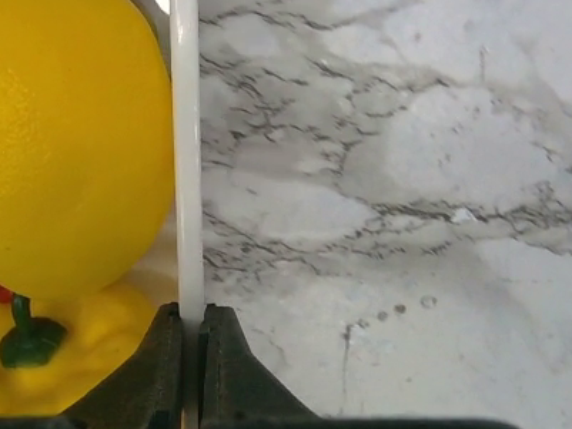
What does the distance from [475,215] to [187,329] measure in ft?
0.48

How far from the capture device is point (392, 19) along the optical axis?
0.676 ft

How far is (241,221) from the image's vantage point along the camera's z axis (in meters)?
0.22

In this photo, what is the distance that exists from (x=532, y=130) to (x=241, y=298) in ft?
0.42

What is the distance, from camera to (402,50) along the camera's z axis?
209mm

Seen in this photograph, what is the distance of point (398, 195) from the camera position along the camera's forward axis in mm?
222

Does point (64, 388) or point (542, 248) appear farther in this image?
point (542, 248)

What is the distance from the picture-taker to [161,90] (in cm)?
12.5

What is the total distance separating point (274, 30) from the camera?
0.20 meters

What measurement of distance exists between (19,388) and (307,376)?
0.12 metres

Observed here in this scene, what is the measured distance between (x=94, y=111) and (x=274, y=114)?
103mm

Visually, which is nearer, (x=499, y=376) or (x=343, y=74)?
(x=343, y=74)

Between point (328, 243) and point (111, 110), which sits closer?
point (111, 110)

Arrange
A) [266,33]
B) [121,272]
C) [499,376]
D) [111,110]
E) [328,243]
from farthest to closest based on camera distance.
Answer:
[499,376] > [328,243] > [266,33] > [121,272] > [111,110]

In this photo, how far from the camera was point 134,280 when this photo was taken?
166 millimetres

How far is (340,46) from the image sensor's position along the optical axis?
20.6 centimetres

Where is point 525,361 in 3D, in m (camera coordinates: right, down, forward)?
(0.102, 0.063, 0.248)

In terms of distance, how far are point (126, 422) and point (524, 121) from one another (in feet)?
0.64

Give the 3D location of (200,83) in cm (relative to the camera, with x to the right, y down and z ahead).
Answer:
(-3.1, -4.7, 20.3)

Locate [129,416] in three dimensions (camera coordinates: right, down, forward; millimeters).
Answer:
(-21, 28, 73)

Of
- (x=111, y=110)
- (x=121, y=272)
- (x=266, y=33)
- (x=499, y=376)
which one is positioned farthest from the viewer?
(x=499, y=376)

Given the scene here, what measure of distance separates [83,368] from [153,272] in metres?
0.04

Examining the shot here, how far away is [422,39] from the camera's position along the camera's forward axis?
0.685 ft
